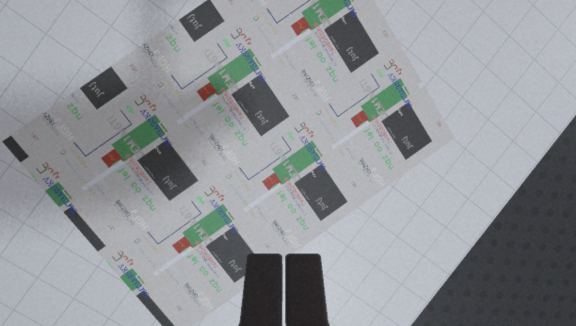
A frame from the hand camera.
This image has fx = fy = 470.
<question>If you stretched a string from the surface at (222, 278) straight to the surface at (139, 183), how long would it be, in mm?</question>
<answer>106</answer>
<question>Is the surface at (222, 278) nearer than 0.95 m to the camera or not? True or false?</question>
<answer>true</answer>
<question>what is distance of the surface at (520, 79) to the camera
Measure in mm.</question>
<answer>407</answer>
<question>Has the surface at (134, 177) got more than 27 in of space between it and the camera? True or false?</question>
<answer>false</answer>
